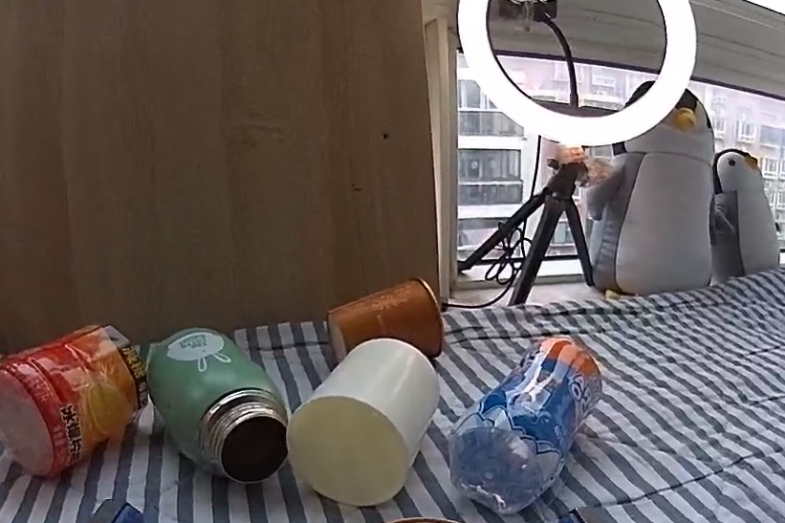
In an unaltered print of this photo, which half, right or left, should you tell a friend to check for the blue bottle at column 525, row 434? Answer: Right
With the gripper at the image centre, which of its sides is less likely to bump the green flask, left or right? Answer: Right
To put a marker next to the cream cup on the side farthest from the blue bottle at column 525, row 434, should it go on the right or left of the cream cup in the photo? Answer: Left
If the image were flipped only top to bottom, which side of the cream cup would the green flask be on, left or right? Answer: Left
